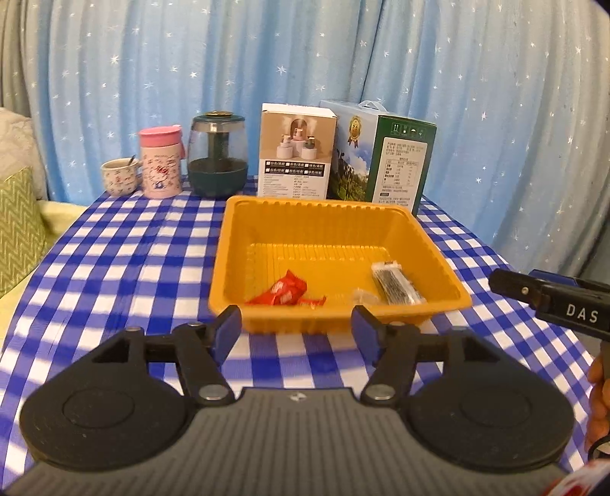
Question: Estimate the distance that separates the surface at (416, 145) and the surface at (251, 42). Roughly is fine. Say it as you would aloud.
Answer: five hundred thirty-one millimetres

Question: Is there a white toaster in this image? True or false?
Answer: false

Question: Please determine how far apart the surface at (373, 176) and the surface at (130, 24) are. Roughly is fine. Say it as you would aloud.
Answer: eight hundred seventy-five millimetres

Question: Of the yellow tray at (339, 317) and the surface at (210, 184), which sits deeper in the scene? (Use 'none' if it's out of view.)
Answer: the surface at (210, 184)

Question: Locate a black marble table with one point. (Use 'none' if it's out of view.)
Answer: none

